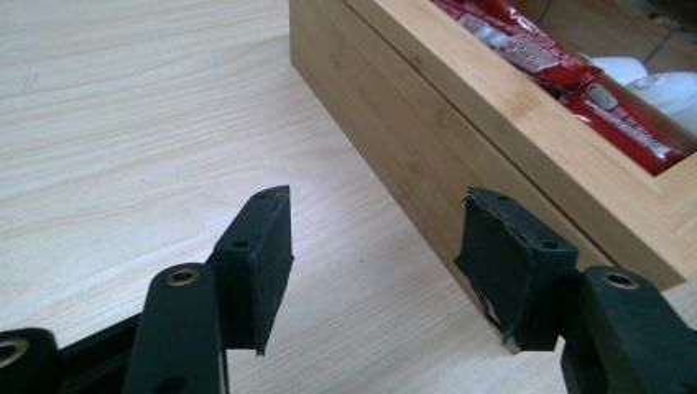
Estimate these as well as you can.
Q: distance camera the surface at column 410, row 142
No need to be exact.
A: 165 millimeters
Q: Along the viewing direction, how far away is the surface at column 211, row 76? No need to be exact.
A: 241 millimeters
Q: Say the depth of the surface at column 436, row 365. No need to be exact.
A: 150 millimeters
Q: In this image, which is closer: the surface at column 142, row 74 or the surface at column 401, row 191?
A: The surface at column 401, row 191
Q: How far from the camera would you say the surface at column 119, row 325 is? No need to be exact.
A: 64 millimeters
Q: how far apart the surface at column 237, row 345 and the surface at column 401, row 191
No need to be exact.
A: 127 millimeters
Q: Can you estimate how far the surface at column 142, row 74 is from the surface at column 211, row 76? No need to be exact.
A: 44 millimeters
